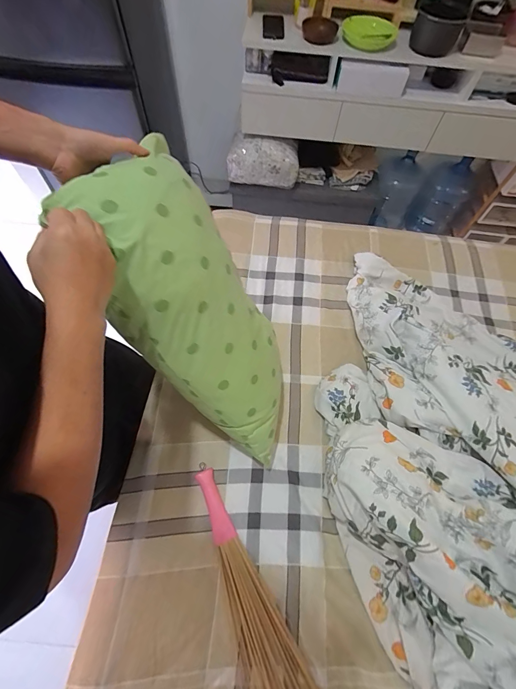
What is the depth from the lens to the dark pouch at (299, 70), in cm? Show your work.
Edges: (269, 67), (329, 72)
Actual size across the line of sight ≈ 22.2 cm
Size in the image = √((329 − 269)² + (72 − 67)²) = 60 px
Focal length ≈ 320 px
Distance from the camera = focal length × actual size / size in the image = 320 × 22.2 / 60 = 118.4 cm
